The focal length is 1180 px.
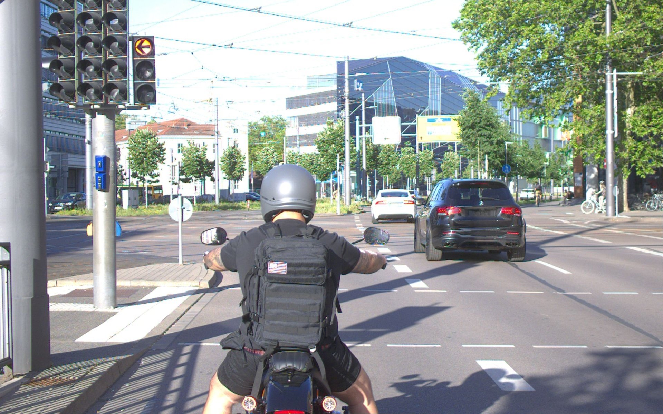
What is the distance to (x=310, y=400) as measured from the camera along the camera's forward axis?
15.6ft

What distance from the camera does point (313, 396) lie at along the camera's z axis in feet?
15.7

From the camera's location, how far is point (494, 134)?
74398mm

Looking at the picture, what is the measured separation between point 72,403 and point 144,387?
52.3 inches

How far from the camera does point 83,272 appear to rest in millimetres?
20534

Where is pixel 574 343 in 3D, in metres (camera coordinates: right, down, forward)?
(2.40, 1.37, 11.59)

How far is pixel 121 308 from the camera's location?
46.2 feet

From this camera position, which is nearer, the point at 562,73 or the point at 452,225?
the point at 452,225

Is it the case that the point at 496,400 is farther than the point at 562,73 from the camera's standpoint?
No

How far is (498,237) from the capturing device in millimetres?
21997

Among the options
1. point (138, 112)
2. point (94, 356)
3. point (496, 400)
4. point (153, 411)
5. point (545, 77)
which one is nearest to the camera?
point (153, 411)

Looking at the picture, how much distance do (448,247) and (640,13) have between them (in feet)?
136

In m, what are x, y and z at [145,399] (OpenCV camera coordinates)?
(-1.31, 1.39, 8.41)

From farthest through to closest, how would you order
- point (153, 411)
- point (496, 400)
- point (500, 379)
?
1. point (500, 379)
2. point (496, 400)
3. point (153, 411)

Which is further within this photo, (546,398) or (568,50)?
(568,50)

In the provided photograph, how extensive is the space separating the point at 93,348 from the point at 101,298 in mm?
4793

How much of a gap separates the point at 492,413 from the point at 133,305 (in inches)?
295

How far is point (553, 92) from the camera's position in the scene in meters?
68.9

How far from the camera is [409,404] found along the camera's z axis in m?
8.31

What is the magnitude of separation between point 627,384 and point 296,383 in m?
4.98

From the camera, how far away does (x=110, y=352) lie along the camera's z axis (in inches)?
410

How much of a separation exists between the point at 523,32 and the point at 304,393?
6327 centimetres

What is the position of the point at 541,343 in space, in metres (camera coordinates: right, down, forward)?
(2.09, 1.37, 11.66)
